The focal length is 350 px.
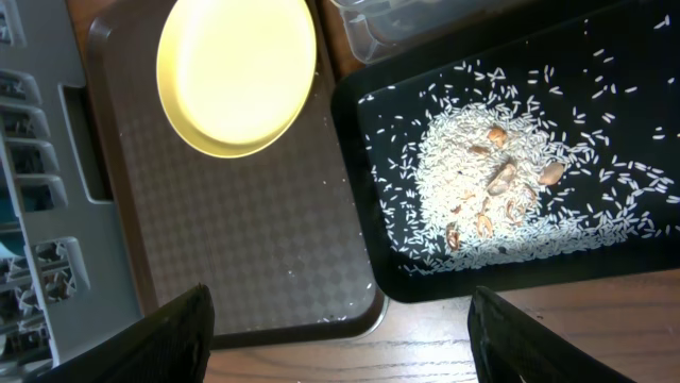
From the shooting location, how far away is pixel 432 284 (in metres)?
0.292

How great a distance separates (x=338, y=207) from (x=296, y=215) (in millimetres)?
44

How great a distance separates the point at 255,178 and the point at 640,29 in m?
0.329

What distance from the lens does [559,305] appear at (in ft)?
0.871

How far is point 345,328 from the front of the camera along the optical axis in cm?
32.6

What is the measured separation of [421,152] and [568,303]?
0.163 meters

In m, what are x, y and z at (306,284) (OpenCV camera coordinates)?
(-0.030, 0.093, 0.339)

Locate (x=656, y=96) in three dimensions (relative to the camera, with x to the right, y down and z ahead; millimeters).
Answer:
(219, -64, 235)

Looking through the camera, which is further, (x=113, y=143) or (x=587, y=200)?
(x=113, y=143)

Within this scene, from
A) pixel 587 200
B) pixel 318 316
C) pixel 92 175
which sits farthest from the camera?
pixel 92 175

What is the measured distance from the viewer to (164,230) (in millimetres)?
399

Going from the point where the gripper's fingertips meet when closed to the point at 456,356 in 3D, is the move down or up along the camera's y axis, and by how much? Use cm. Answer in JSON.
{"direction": "down", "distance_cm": 10.9}

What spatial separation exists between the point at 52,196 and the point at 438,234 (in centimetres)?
40.2

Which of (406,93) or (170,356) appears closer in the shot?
(170,356)

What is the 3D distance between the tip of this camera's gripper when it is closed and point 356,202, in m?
0.217

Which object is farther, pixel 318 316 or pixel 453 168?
pixel 318 316

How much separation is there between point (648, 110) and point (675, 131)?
0.021m

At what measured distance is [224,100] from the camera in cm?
35.4

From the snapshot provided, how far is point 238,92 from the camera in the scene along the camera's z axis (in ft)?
1.141

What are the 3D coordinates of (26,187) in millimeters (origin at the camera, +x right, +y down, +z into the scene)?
(-320, -2, 351)

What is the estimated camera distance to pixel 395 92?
0.298 meters

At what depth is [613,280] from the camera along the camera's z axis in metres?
0.252

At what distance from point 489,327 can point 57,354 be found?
417mm

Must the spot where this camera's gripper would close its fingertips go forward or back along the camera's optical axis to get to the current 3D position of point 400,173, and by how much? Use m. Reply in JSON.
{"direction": "forward", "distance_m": 0.206}

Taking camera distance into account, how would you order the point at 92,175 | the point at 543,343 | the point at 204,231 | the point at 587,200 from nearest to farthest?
the point at 543,343
the point at 587,200
the point at 204,231
the point at 92,175

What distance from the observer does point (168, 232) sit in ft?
1.302

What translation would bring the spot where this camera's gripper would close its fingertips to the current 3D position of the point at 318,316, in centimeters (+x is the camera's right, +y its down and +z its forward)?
(-1.8, 8.9, 24.3)
